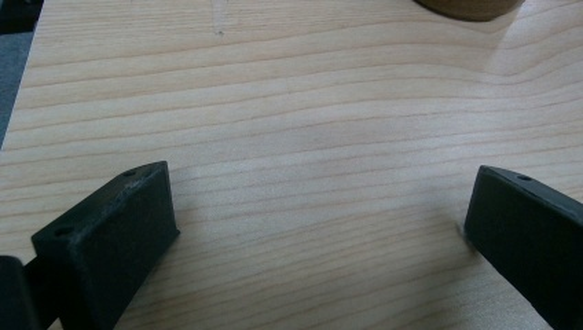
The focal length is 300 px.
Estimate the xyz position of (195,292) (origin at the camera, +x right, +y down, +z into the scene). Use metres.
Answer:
(-0.030, 0.040, 0.093)

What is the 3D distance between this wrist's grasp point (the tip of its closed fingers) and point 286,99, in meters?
0.038

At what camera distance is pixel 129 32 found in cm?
13.9

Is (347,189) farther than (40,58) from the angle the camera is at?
No

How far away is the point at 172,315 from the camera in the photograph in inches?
3.54

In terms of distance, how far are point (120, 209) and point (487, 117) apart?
0.433 feet

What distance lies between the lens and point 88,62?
131 millimetres

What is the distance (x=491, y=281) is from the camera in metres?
0.094

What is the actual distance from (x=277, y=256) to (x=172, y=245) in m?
0.035

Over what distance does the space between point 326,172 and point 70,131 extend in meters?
0.101

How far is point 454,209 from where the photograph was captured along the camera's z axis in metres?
0.104

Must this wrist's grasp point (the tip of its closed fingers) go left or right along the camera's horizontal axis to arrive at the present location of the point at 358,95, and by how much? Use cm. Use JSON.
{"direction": "right", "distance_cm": 1.8}

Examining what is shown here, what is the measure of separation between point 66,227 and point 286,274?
0.201 ft

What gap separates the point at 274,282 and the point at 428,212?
0.058 meters

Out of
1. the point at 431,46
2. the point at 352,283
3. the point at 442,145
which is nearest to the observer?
the point at 352,283

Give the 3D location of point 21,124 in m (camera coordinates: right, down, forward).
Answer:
(-0.107, -0.016, 0.117)

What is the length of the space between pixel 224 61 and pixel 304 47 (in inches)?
1.43

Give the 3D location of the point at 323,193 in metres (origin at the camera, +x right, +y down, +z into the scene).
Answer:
(0.011, 0.010, 0.106)

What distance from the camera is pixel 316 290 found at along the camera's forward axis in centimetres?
9.3

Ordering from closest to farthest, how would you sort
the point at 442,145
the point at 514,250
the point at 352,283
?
the point at 514,250
the point at 352,283
the point at 442,145

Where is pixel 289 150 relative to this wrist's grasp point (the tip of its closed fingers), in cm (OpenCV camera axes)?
(-1.0, -1.3, 0.0)

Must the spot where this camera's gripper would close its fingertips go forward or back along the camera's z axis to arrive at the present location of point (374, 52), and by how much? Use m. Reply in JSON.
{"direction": "forward", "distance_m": 0.020}

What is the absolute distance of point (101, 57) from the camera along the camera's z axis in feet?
0.434

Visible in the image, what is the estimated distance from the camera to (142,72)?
12.9 centimetres

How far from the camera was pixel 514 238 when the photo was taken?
71 millimetres

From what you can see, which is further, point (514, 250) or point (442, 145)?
point (442, 145)

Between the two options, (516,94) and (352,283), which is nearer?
(352,283)
